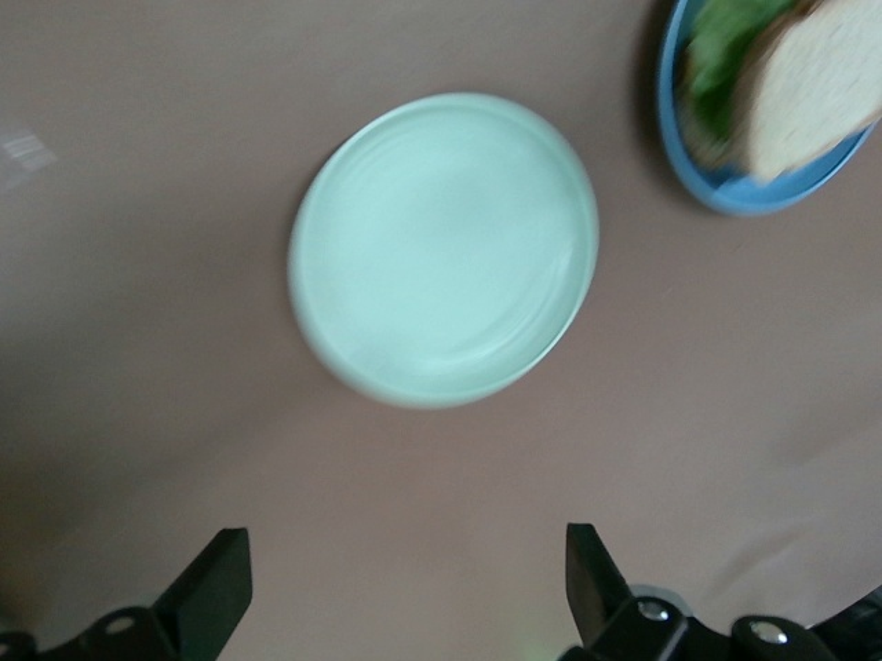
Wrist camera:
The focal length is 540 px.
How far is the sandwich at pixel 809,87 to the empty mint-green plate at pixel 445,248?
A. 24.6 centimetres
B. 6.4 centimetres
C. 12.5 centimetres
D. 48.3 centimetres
A. 24.6 centimetres
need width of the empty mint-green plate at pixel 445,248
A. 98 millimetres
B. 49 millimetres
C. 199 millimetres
C. 199 millimetres
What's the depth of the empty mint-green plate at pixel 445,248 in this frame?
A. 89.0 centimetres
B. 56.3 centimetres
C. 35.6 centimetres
C. 35.6 centimetres
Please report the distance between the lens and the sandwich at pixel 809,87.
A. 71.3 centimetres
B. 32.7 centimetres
B. 32.7 centimetres
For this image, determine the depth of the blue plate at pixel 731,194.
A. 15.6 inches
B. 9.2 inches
A. 15.6 inches
